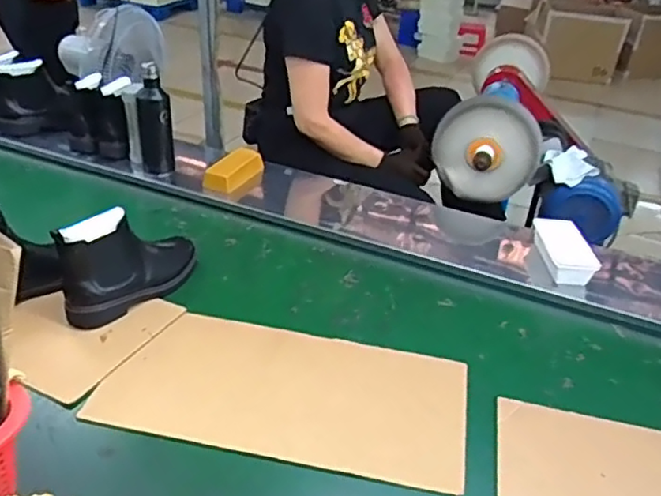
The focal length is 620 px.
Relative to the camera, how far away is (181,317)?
1033 mm

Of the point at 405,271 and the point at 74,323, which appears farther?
the point at 405,271

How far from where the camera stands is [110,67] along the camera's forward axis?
1.801 meters

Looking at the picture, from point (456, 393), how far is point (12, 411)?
0.584 meters

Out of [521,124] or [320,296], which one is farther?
[521,124]

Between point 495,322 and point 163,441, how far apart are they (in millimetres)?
592

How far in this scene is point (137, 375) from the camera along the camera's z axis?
0.913 m

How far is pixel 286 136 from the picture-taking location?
1635mm

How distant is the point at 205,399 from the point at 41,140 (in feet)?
3.091

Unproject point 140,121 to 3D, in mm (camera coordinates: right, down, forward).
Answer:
(-419, -281, 1377)

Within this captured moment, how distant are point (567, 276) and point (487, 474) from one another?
48.7 cm

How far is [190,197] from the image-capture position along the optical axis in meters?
1.377

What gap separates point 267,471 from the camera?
2.564 ft

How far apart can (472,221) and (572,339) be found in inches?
17.89

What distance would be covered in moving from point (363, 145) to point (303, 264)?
1.648 feet

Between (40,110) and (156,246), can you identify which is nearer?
(156,246)

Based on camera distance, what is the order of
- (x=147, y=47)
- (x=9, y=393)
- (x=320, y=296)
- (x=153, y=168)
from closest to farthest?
(x=9, y=393), (x=320, y=296), (x=153, y=168), (x=147, y=47)

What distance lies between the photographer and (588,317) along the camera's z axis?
1129 mm

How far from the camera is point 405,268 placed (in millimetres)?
1213

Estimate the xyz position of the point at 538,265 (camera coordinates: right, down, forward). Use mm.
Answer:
(410, 35, 1200)

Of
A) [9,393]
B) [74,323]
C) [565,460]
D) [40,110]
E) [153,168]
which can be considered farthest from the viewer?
[40,110]

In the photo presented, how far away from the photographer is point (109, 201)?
1.484m

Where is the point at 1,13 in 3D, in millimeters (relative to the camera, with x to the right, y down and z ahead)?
(-1184, -843, 2253)
